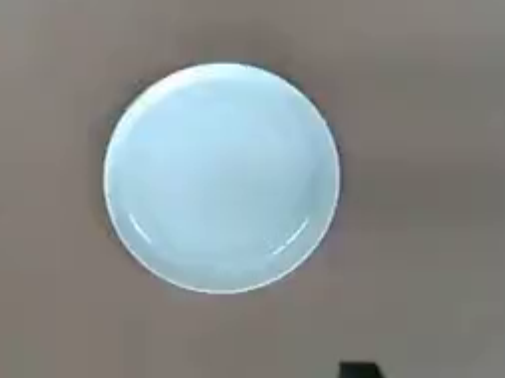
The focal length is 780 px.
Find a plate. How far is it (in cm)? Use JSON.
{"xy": [220, 169], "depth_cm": 61.7}
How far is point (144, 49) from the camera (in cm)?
61.1
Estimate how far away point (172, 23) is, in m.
0.607
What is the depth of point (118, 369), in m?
0.654
